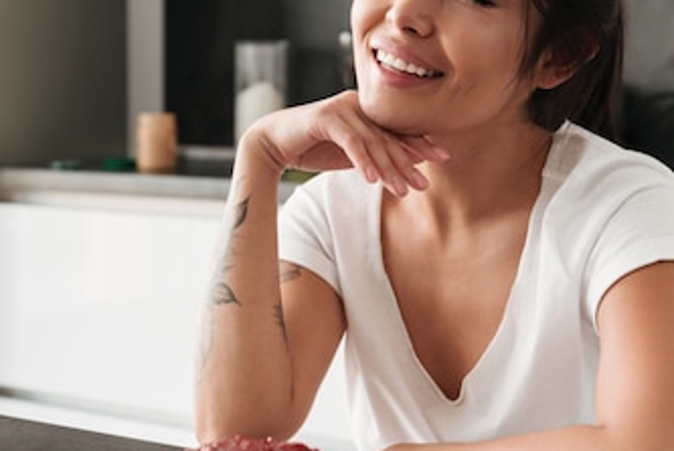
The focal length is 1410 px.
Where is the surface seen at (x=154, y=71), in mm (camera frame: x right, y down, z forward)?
(-465, -393, 3577)

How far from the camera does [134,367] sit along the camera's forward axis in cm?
292

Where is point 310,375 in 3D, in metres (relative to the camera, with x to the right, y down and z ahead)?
(-0.03, 0.16, 1.47)

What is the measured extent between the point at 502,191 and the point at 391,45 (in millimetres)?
215

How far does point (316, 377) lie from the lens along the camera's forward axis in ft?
4.85

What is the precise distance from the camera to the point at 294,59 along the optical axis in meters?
3.37

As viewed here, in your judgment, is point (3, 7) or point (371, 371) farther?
point (3, 7)

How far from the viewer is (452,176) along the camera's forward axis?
1.52 metres

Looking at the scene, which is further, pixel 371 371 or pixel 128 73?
pixel 128 73

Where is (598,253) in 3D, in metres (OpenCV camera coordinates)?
(0.25, 0.03, 1.34)

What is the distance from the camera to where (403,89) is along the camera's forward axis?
4.63ft

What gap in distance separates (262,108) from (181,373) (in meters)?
0.71

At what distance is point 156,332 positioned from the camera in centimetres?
288

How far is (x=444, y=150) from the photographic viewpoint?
1.48m

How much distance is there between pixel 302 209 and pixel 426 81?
0.23 metres

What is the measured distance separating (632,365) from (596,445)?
0.31ft

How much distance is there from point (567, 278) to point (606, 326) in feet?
0.40

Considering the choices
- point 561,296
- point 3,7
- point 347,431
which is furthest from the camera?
point 3,7

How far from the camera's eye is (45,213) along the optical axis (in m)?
3.02

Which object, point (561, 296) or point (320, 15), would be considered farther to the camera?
point (320, 15)

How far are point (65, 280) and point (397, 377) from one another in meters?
1.68

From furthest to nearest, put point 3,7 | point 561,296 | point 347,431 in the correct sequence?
point 3,7 → point 347,431 → point 561,296

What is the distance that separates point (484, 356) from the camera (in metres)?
1.39
